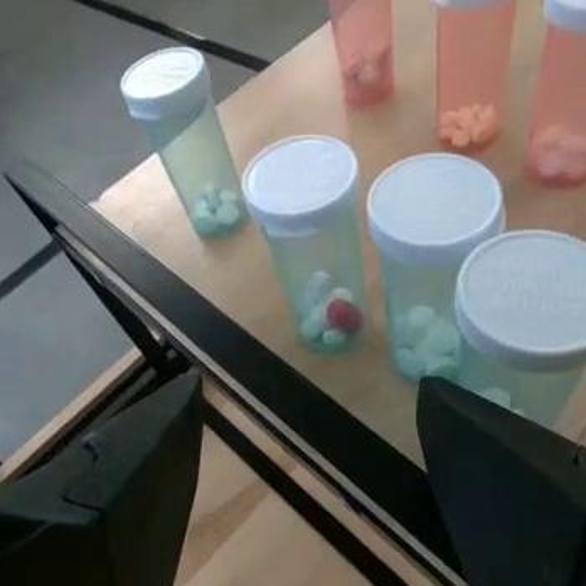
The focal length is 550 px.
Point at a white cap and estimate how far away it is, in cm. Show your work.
Location: (543, 292)
Edges: (541, 231), (541, 371)
Apparent size = 371 - 231 = 140 px
Actual size ~ 2.8 cm
Depth = focal length * actual size / apparent size = 550 * 2.8 / 140 = 11.0 cm
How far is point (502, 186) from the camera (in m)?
0.18
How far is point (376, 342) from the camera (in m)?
0.16
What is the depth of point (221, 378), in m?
0.13
